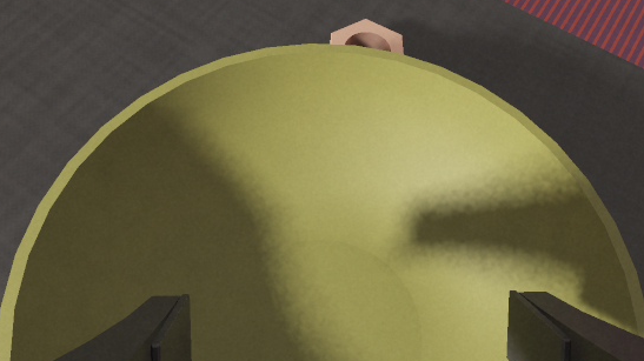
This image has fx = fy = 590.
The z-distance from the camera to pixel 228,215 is 18.1 cm.
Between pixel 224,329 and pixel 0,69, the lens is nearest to pixel 224,329.
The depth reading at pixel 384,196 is 18.6 cm.
